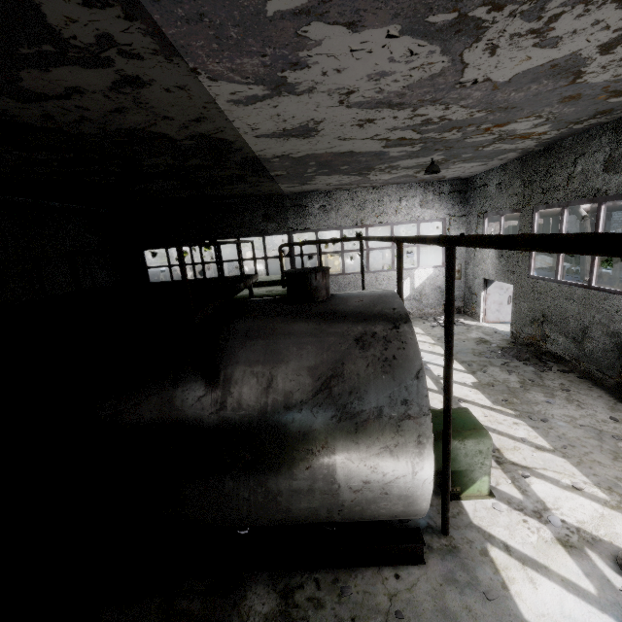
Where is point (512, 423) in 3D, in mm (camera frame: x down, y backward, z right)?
(2670, -7398, 4797)

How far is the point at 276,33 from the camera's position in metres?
3.46

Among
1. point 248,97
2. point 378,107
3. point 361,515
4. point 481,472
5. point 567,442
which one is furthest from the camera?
point 567,442

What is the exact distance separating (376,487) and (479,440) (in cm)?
251

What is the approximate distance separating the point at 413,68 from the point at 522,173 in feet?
30.6

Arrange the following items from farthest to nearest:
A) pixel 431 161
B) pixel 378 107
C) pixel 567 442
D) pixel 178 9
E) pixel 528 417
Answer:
1. pixel 431 161
2. pixel 528 417
3. pixel 567 442
4. pixel 378 107
5. pixel 178 9

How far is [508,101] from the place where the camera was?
19.7 ft

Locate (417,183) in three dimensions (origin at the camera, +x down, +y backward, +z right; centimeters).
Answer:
(-635, -1545, 529)

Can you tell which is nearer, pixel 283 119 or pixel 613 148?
pixel 283 119

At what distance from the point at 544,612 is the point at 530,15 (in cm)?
704

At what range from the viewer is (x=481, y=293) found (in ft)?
48.6

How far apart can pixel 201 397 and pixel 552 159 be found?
40.3ft

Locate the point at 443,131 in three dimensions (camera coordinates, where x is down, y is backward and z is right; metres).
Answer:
(-4.35, -7.55, 3.22)

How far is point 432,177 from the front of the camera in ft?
46.8

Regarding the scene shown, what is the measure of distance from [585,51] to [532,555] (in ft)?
23.6

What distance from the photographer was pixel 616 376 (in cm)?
819

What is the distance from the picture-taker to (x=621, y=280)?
22.2 metres

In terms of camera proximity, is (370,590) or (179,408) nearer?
(179,408)

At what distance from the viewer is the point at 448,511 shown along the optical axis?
4734mm

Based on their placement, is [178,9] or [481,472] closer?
[178,9]

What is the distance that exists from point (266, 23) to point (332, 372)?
12.8 ft

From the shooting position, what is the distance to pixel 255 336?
4207 millimetres

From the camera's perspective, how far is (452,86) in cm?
512
